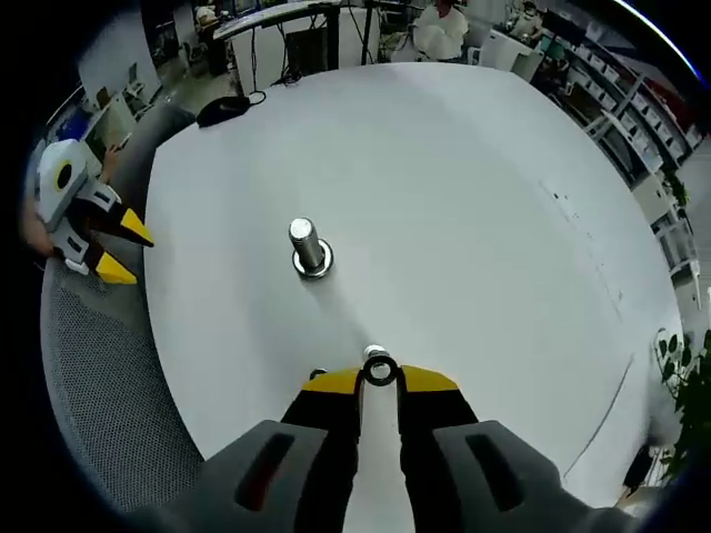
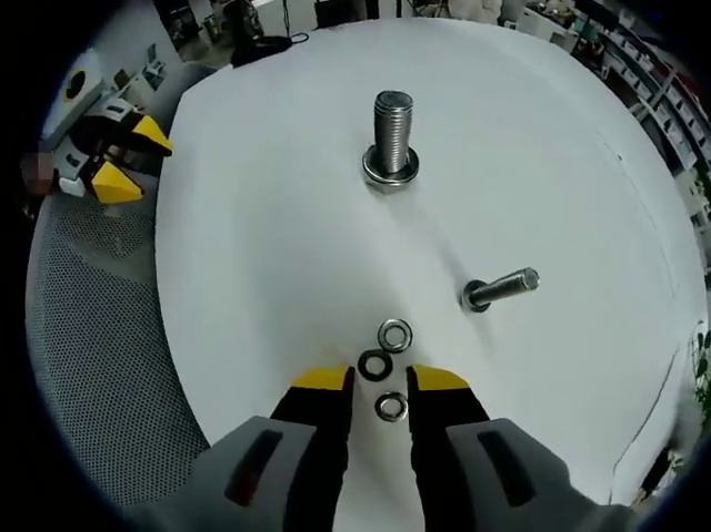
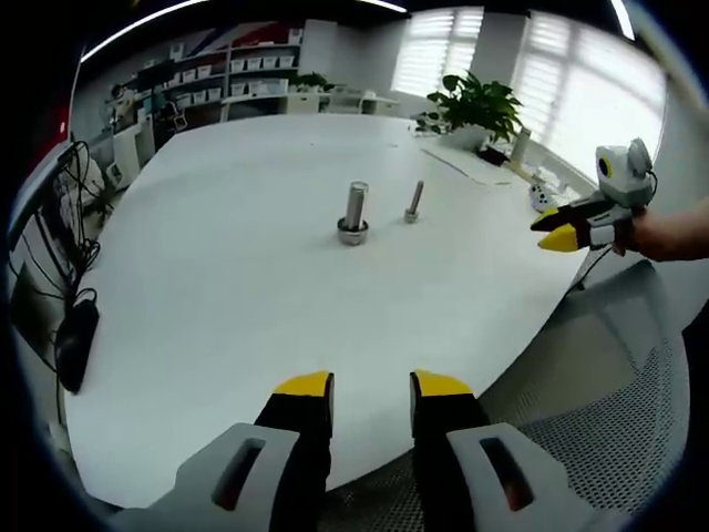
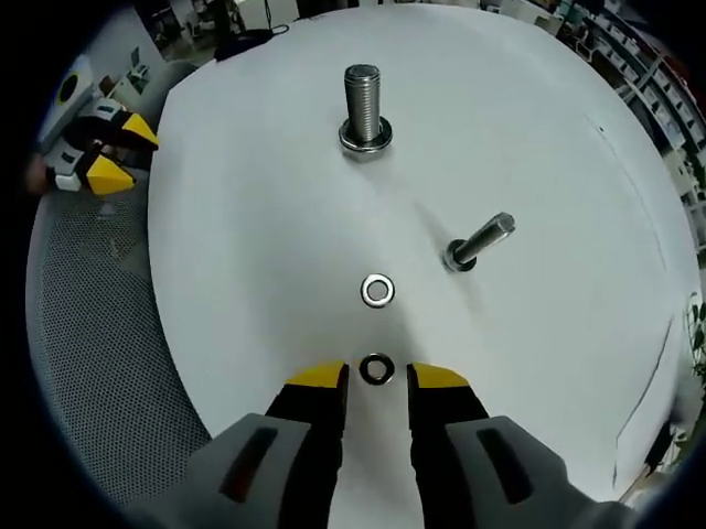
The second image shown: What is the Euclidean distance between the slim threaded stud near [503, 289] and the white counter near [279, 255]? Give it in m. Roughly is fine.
Approx. 0.13 m.
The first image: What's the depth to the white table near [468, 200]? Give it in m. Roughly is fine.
Approx. 0.26 m.
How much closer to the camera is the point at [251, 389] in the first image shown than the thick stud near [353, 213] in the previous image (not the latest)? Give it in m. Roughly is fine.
0.08 m.
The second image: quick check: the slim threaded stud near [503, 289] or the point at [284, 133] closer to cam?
The slim threaded stud near [503, 289].
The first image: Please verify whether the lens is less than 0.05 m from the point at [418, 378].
Nope.
